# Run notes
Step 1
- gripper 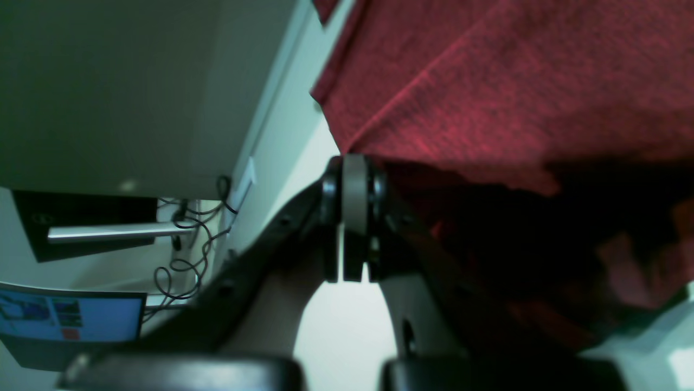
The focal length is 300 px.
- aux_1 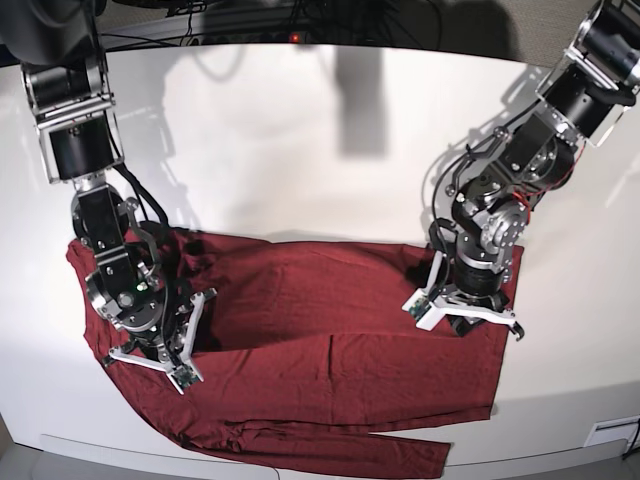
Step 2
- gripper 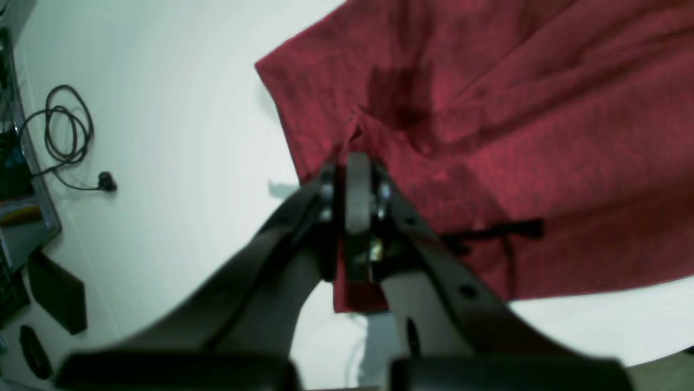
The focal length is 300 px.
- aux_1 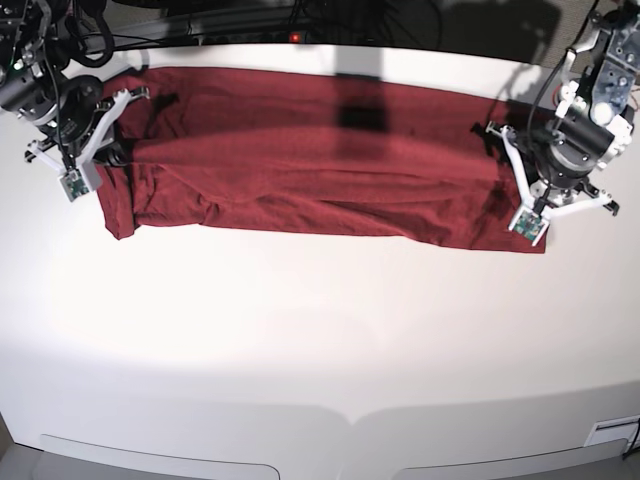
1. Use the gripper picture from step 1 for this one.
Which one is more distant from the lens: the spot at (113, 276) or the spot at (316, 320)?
the spot at (113, 276)
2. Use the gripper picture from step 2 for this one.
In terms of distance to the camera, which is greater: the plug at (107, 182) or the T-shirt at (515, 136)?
the plug
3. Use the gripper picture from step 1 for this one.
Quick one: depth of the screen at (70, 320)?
781 mm
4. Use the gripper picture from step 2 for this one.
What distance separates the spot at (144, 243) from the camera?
334 mm
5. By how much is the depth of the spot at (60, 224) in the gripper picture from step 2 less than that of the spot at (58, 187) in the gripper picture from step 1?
187 mm
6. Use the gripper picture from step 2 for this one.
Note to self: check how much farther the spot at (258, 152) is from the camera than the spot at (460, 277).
178 mm
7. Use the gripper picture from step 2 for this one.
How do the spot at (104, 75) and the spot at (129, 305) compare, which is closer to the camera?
the spot at (104, 75)
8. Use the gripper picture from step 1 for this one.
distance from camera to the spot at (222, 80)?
526 mm
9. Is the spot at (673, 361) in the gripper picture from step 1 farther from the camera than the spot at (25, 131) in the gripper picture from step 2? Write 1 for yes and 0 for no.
0
